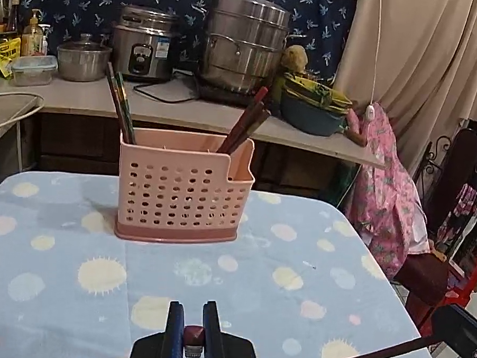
**Question:** To look directly at the rice cooker, should a person sharing the camera's viewpoint turn right or left?
A: right B: left
**Answer:** B

**Question:** Which half of the picture would contain the rice cooker, right or left, after a flip that keeps the left and right edges where they are?
A: left B: right
**Answer:** A

